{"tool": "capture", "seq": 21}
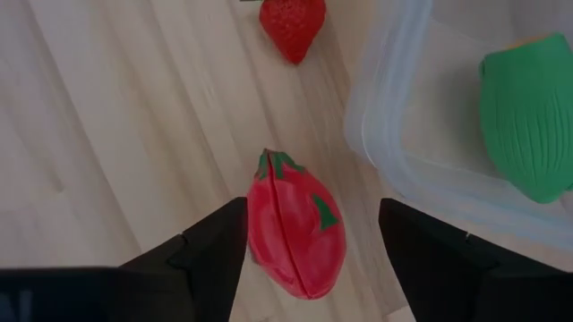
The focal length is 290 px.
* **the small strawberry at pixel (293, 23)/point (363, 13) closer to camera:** The small strawberry at pixel (293, 23)
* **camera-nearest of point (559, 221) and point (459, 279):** Point (459, 279)
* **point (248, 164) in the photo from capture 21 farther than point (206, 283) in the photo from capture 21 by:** 3.5 inches
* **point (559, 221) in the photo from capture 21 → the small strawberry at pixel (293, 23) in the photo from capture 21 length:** 8.0 inches
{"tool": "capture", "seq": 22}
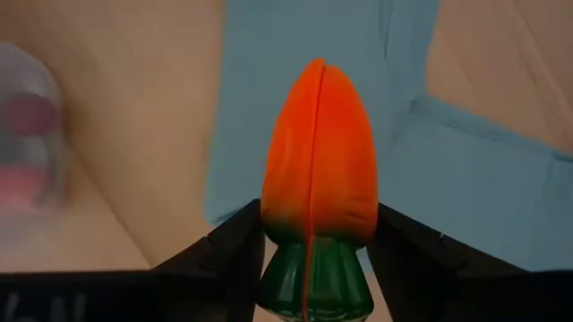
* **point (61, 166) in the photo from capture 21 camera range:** 5.6 inches
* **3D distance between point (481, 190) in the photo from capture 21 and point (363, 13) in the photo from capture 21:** 4.9 inches
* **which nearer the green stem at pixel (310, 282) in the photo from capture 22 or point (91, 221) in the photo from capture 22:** The green stem at pixel (310, 282) in the photo from capture 22
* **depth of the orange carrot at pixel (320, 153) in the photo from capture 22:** 3.2 inches
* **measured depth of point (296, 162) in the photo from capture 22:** 3.2 inches
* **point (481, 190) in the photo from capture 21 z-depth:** 6.8 inches
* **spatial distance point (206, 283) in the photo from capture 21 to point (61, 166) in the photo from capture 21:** 4.8 inches
